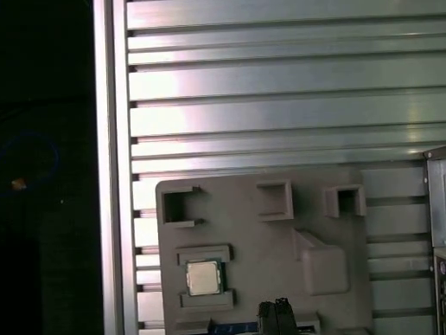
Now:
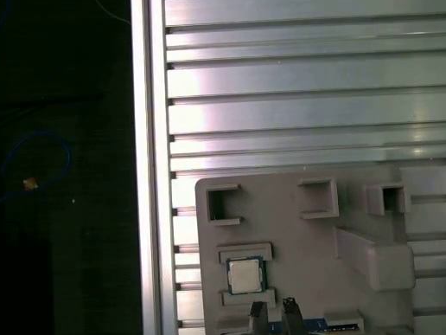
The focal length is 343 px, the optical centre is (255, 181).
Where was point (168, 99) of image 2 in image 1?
[130, 101]
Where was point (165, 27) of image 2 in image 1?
[127, 30]
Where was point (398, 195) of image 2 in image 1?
[355, 197]
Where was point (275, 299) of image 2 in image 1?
[233, 301]
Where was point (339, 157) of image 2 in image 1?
[299, 159]
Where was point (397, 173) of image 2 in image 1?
[357, 175]
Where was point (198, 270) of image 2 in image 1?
[159, 272]
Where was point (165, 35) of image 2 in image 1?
[127, 37]
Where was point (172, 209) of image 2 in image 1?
[133, 210]
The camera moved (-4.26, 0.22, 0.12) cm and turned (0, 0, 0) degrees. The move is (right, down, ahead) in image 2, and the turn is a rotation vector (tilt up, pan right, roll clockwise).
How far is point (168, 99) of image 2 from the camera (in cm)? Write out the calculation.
Match in image 1: (130, 101)
Lens distortion: small
With the camera's turn undone = (130, 101) rotated by (0, 0, 0) degrees = (130, 101)
Shift in x = 130 - 168 = -38 px
Pixels from centre = 130 - 255 = -125 px
Depth = (focal length × move right - pixels from centre × move ahead) / shift = (343 × (-4.26) - (-125) × 0.12) / (-38) = (-1461.18 - (-15)) / (-38) = -1446.18 / (-38) = 38.1 cm
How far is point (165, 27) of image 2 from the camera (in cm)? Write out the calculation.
Match in image 1: (127, 30)
Lens distortion: small
With the camera's turn undone = (127, 30) rotated by (0, 0, 0) degrees = (127, 30)
Shift in x = 127 - 165 = -38 px
Pixels from centre = 127 - 255 = -128 px
Depth = (focal length × move right - pixels from centre × move ahead) / shift = (343 × (-4.26) - (-128) × 0.12) / (-38) = (-1461.18 - (-15.36)) / (-38) = -1445.82 / (-38) = 38.0 cm
